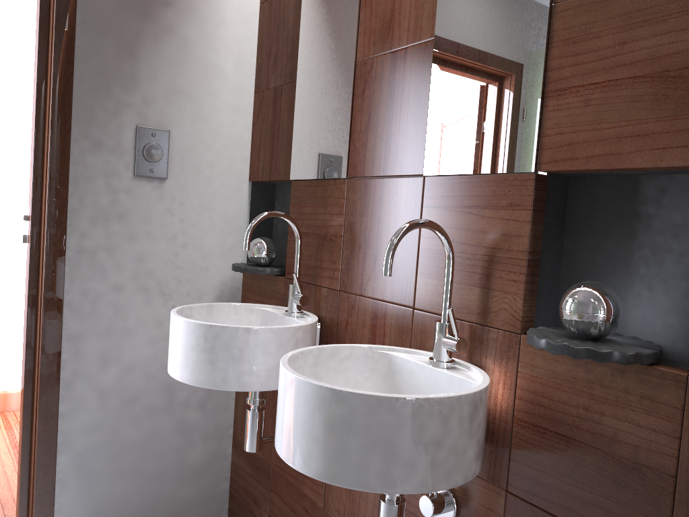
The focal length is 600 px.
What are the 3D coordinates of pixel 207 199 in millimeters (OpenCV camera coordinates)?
(-482, -207, 2101)

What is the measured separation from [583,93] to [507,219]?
0.27m

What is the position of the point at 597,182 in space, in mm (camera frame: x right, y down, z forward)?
(498, -149, 1177)

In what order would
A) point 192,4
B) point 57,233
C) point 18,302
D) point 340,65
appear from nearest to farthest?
point 340,65 → point 57,233 → point 192,4 → point 18,302

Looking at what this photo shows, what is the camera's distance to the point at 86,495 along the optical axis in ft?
6.42

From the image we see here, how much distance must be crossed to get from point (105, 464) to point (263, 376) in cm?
84

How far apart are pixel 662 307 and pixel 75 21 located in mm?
1765

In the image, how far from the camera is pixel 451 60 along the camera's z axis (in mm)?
1346

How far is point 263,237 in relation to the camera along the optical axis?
204cm

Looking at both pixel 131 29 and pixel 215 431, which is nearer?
pixel 131 29

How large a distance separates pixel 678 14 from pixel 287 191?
57.0 inches

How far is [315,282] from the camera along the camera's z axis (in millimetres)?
1797

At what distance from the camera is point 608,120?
1038mm

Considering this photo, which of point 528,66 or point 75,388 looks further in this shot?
point 75,388

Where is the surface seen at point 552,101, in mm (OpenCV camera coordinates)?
(395, -297, 1131)

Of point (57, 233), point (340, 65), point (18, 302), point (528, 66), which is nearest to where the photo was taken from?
point (528, 66)

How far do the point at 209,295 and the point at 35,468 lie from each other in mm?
763

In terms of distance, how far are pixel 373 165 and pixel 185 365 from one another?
0.72m

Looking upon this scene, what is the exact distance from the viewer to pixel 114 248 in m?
1.94

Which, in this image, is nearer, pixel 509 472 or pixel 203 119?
pixel 509 472

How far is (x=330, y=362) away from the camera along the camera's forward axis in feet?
4.44

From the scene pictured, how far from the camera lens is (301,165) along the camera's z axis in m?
1.87

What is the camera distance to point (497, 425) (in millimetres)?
1217
